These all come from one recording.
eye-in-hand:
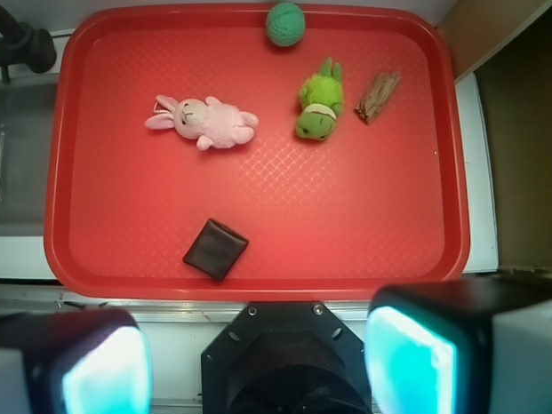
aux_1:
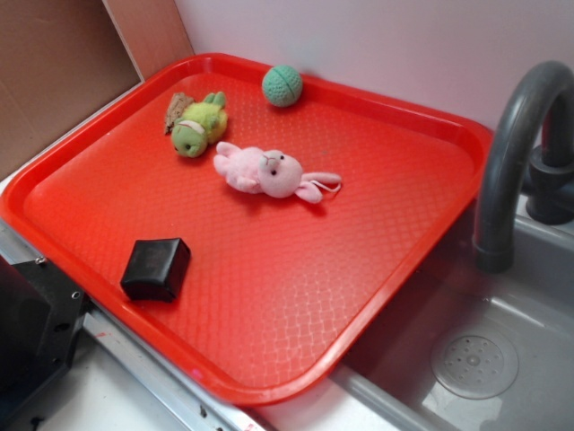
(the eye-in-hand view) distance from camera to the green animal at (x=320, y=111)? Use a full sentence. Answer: The scene depth at the green animal at (x=320, y=111) is 26.4 cm.
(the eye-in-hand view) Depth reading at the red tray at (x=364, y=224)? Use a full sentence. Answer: The distance from the camera to the red tray at (x=364, y=224) is 29.3 cm.
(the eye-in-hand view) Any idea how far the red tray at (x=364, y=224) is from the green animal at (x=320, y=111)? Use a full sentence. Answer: The direct distance between the red tray at (x=364, y=224) and the green animal at (x=320, y=111) works out to 11.6 cm.
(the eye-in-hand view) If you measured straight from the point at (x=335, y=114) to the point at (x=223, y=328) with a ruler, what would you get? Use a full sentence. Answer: The vector from the point at (x=335, y=114) to the point at (x=223, y=328) has a length of 21.9 cm.
